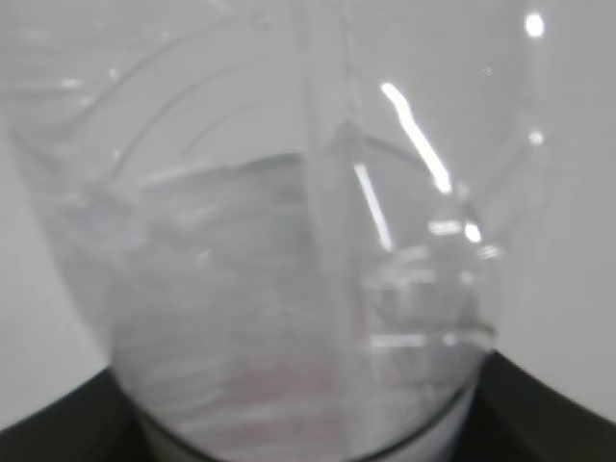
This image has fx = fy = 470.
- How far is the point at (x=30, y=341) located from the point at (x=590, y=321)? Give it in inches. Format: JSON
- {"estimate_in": 12.8}
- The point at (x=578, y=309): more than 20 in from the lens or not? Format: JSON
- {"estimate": false}
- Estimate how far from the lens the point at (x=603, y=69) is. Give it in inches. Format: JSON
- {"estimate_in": 12.5}
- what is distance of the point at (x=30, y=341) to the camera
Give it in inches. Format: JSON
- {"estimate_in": 11.2}
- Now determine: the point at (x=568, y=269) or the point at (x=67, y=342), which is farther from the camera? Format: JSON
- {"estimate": "point at (x=67, y=342)"}
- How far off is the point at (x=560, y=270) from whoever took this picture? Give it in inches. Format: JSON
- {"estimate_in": 10.9}
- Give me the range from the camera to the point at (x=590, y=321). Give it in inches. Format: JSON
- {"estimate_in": 10.5}
